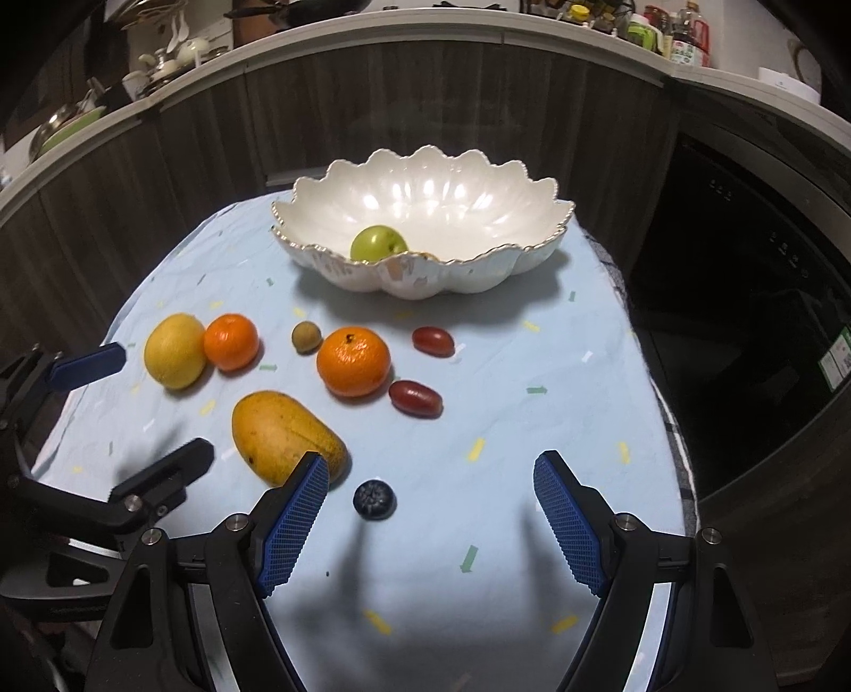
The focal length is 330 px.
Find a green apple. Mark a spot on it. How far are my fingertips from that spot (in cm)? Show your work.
Where the fingertips would meet: pixel (433, 458), depth ~ 12.9 cm
Green apple: pixel (373, 244), depth ~ 24.0 cm
Forward = object depth - fingertip depth = 24.0 - 12.9 = 11.1 cm
Right of the fingertips ~ -4.6 cm
Down from the fingertips ~ -13.3 cm
Total distance = sqrt(forward**2 + right**2 + down**2) = sqrt(11.1**2 + (-4.6)**2 + (-13.3)**2) = 17.9 cm
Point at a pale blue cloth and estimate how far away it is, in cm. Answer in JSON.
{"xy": [480, 630], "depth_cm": 12.0}
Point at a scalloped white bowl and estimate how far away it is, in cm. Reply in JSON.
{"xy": [489, 224], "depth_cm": 33.9}
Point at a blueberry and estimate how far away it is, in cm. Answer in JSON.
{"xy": [373, 501], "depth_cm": 15.5}
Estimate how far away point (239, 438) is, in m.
0.156
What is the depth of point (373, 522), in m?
0.158
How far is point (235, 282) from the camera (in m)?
0.290
